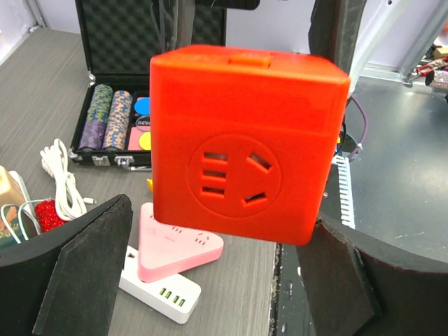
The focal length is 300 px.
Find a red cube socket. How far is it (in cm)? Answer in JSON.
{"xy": [248, 105], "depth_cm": 8.8}
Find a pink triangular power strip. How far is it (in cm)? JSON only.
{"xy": [176, 248], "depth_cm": 45.6}
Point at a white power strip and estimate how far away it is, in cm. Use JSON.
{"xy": [169, 294], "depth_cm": 42.5}
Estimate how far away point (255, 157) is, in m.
0.097
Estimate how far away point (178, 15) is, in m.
0.118
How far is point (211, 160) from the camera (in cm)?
9.8
